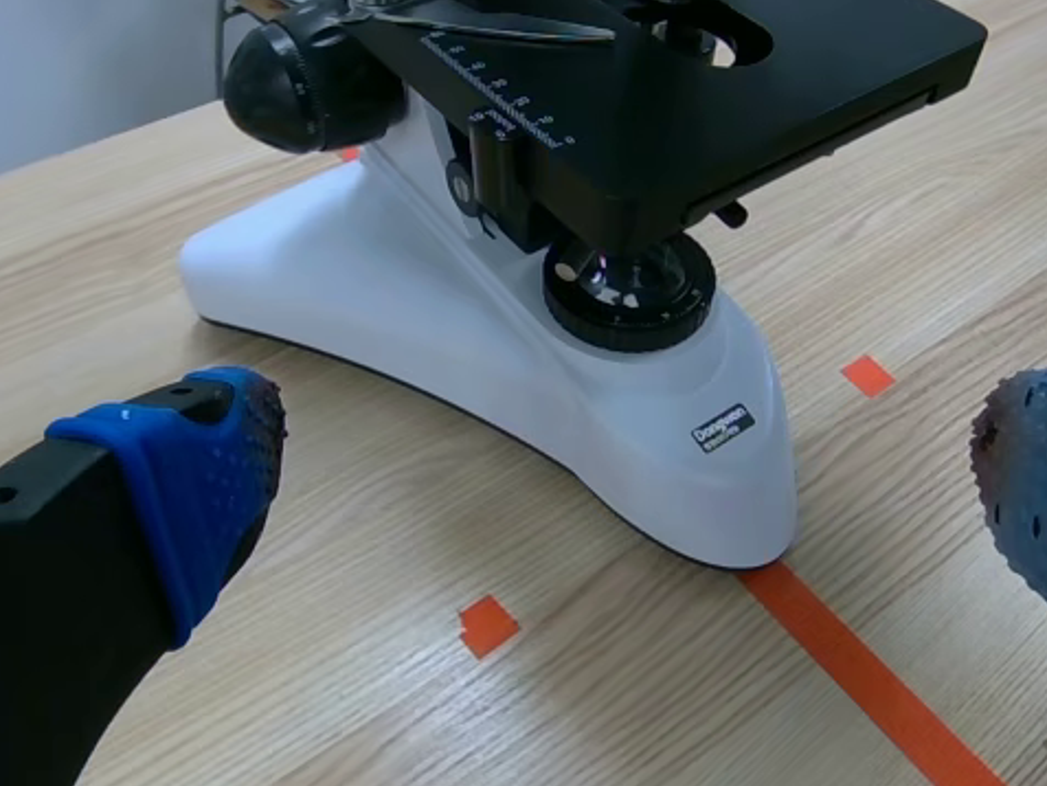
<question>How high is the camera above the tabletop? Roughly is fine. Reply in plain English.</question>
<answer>It's 31 cm up.</answer>
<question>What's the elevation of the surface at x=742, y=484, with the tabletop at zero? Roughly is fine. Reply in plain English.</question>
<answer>It's 5 cm up.</answer>
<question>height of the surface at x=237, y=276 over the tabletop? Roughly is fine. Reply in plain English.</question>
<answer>Its height is 4 cm.</answer>
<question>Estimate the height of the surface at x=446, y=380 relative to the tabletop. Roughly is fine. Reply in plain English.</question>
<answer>Its height is 3 cm.</answer>
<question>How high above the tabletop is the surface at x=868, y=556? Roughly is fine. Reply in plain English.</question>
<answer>It's 0 cm up.</answer>
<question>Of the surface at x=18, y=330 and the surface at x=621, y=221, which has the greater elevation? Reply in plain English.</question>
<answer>It's the surface at x=621, y=221.</answer>
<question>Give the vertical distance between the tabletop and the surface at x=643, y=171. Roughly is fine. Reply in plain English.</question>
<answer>It's 19 cm up.</answer>
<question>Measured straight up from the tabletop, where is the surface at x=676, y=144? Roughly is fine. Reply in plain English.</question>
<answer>It's 19 cm up.</answer>
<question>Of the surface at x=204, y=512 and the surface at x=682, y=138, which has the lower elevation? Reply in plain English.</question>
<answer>It's the surface at x=682, y=138.</answer>
